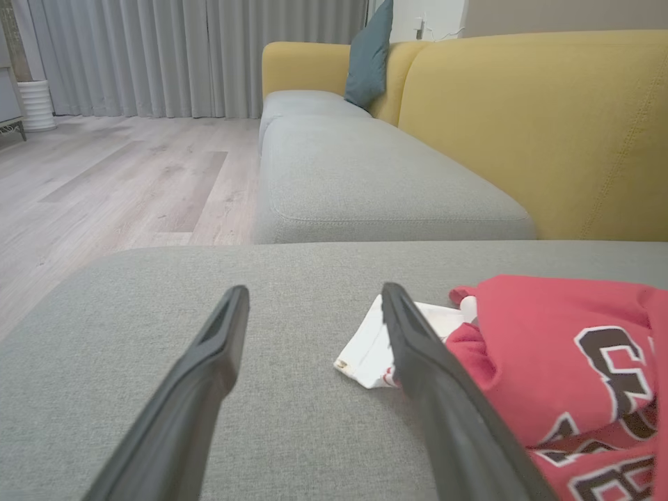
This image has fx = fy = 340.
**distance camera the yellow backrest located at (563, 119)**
0.703m

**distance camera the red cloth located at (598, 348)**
0.219m

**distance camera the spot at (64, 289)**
0.353m

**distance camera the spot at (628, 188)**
0.624m

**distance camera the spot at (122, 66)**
3.142m

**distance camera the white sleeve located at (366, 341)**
0.283m

